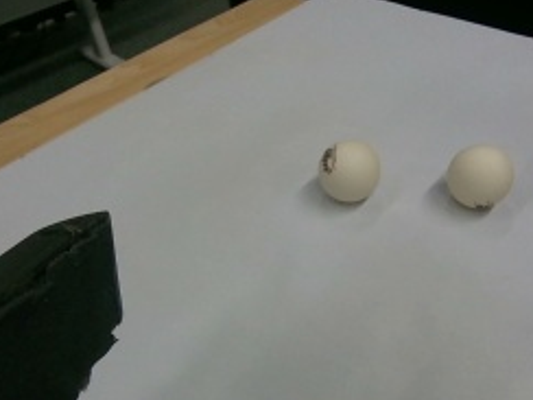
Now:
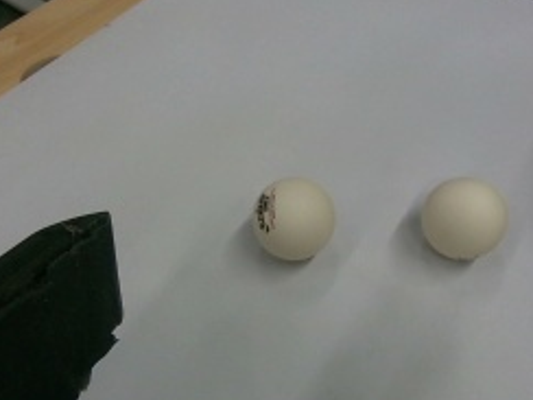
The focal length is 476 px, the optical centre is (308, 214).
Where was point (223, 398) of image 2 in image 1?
[290, 285]
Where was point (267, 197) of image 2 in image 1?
[330, 150]
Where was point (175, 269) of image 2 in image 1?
[258, 206]
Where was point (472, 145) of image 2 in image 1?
[494, 140]
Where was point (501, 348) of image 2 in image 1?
[506, 270]
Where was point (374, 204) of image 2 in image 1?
[412, 174]
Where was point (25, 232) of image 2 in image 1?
[149, 179]
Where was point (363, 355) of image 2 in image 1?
[397, 267]
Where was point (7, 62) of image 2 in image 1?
[134, 79]
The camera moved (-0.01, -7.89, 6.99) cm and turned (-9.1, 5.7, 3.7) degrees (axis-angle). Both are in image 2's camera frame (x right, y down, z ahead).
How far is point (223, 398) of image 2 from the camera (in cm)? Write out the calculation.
Same point in image 1: (290, 285)
Lens distortion: small
With the camera's turn undone = (290, 285) rotated by (9.1, -5.7, -3.7) degrees = (245, 212)
Shift in y = 212 - 398 = -186 px
Pixels from centre = 212 - 214 = -2 px
Depth = (focal length * move down - pixels from centre * move ahead) / shift = (476 * (-7.89) - (-2) * 6.99) / (-186) = (-3755.64 - (-13.98)) / (-186) = -3741.66 / (-186) = 20.1 cm
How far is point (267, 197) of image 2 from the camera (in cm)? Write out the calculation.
Same point in image 1: (330, 150)
Lens distortion: small
With the camera's turn undone = (330, 150) rotated by (9.1, -5.7, -3.7) degrees = (276, 71)
Shift in y = 71 - 197 = -126 px
Pixels from centre = 71 - 214 = -143 px
Depth = (focal length * move down - pixels from centre * move ahead) / shift = (476 * (-7.89) - (-143) * 6.99) / (-126) = (-3755.64 - (-999.57)) / (-126) = -2756.07 / (-126) = 21.9 cm
